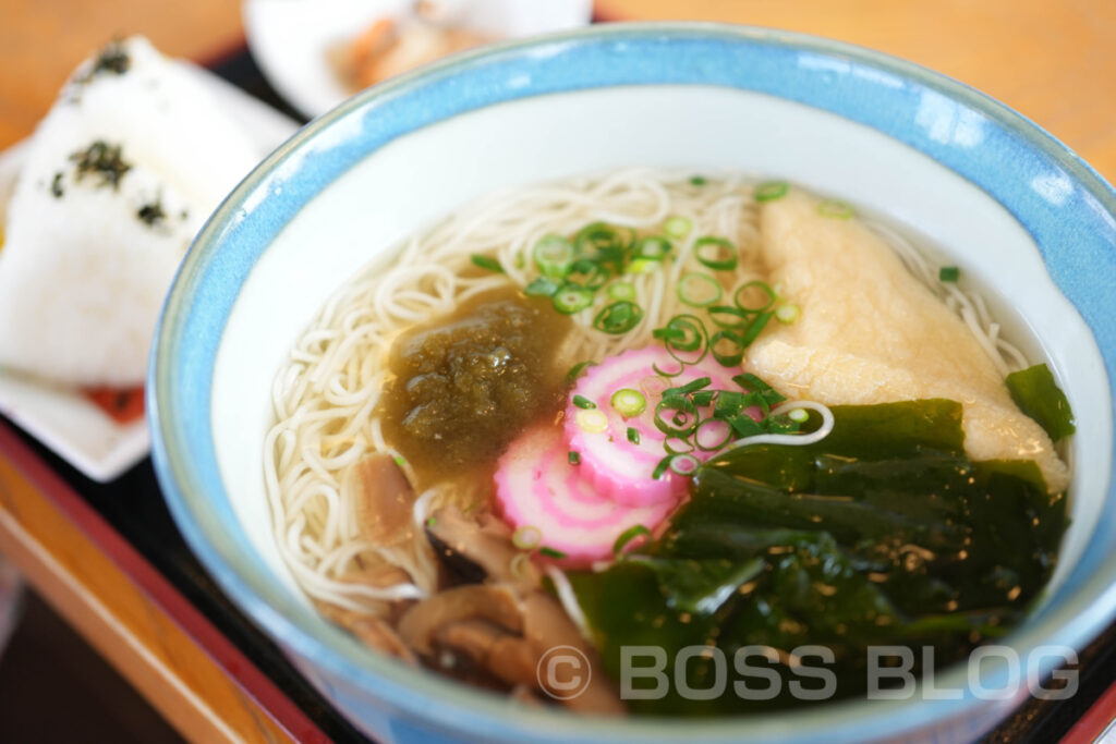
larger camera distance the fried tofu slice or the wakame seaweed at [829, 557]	the fried tofu slice
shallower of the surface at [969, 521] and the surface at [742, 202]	the surface at [969, 521]
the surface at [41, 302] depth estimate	314 mm
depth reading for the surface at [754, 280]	304 mm
